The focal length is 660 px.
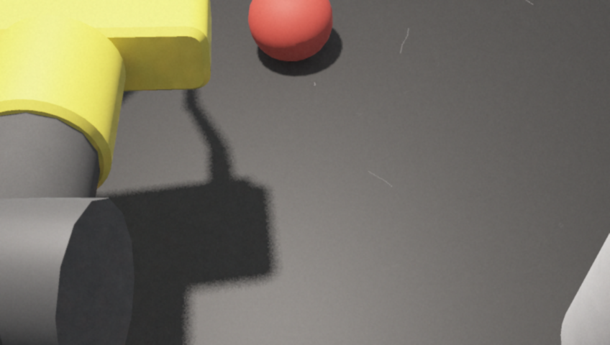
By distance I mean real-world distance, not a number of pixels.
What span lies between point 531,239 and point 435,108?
0.436 ft

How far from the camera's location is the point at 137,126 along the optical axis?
532 mm

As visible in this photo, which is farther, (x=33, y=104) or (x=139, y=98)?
(x=139, y=98)

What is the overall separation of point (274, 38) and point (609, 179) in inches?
10.66

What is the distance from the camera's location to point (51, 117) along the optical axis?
0.907 ft

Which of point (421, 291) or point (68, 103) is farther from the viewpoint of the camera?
point (421, 291)

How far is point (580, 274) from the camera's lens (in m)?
0.426

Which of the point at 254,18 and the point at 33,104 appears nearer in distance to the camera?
the point at 33,104

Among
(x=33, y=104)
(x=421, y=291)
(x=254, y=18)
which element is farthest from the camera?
(x=254, y=18)

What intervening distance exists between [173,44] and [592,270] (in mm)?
250

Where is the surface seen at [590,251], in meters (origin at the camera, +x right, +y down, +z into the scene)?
(0.187, 0.052, 0.436)

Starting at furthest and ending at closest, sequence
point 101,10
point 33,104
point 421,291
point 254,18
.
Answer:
point 254,18 → point 421,291 → point 101,10 → point 33,104

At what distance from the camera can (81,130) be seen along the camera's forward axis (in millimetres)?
283

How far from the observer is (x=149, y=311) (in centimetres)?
43.0

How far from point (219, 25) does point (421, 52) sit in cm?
18.4

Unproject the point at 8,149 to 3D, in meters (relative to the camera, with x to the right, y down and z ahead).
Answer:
(-0.115, -0.009, 0.258)

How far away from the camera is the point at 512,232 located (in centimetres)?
44.9

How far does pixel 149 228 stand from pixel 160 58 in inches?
6.47

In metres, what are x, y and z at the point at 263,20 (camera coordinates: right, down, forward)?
(-0.033, -0.120, 0.525)

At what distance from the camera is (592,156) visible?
484mm

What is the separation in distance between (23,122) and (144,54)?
0.290 ft

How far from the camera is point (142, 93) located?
1.821 feet

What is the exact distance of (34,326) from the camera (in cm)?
20.6
